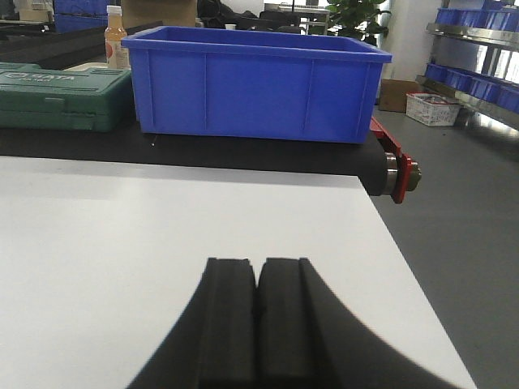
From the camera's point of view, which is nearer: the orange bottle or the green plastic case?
green plastic case
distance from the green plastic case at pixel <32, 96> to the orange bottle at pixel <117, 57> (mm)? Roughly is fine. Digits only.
489
